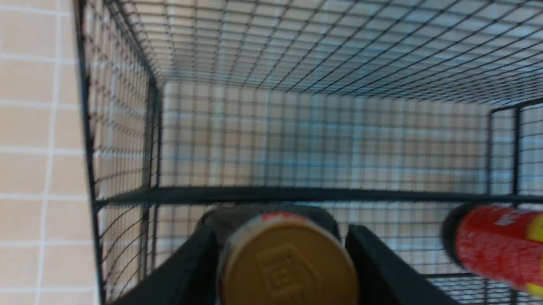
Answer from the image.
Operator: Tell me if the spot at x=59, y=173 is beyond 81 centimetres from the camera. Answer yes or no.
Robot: no
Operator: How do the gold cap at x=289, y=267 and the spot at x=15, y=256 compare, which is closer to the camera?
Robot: the gold cap at x=289, y=267
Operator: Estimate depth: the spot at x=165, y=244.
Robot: 36.0 centimetres
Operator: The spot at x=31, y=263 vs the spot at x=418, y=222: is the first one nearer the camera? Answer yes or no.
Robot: yes
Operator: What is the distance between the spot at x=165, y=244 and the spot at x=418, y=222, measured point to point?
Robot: 26.5 centimetres
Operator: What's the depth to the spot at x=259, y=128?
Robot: 38.6 centimetres
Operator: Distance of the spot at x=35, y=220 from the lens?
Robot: 34.2 centimetres
